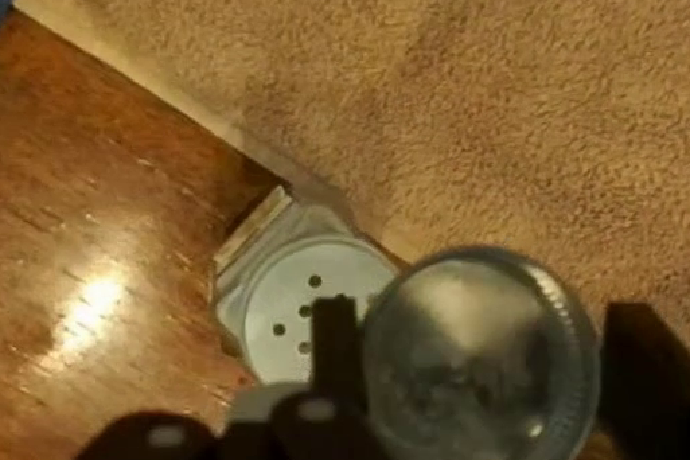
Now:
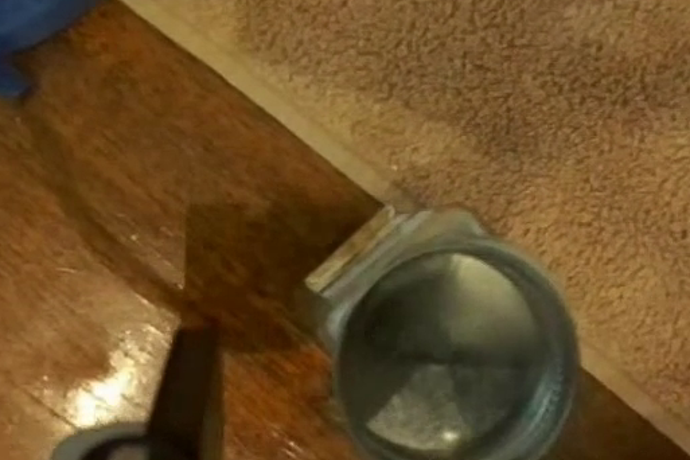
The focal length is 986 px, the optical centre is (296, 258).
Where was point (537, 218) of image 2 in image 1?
[417, 180]
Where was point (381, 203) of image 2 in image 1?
[277, 178]
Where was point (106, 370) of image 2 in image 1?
[50, 344]
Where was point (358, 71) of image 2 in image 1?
[247, 61]
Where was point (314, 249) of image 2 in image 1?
[222, 223]
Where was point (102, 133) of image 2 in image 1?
[23, 136]
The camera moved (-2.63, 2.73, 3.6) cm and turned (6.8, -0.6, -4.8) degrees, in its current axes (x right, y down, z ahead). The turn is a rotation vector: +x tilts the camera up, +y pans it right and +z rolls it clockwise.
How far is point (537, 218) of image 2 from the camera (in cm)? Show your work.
In image 1: (417, 180)
Lens distortion: small
With the camera's turn undone = (417, 180) rotated by (-6.8, 0.6, 4.8) degrees = (428, 308)
Disparity in x = 428 - 537 = -109 px
Pixels from centre = 428 - 296 = 132 px
Depth = (focal length * move right - pixels from centre * move ahead) / disparity = (986 * (-2.63) - 132 * 3.6) / (-109) = (-2593.18 - 475.2) / (-109) = -3068.38 / (-109) = 28.2 cm
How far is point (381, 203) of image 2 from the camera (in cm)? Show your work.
In image 1: (277, 178)
Lens distortion: small
With the camera's turn undone = (277, 178) rotated by (-6.8, 0.6, 4.8) degrees = (289, 294)
Disparity in x = 289 - 381 = -92 px
Pixels from centre = 289 - 296 = -7 px
Depth = (focal length * move right - pixels from centre * move ahead) / disparity = (986 * (-2.63) - (-7) * 3.6) / (-92) = (-2593.18 - (-25.2)) / (-92) = -2567.98 / (-92) = 27.9 cm
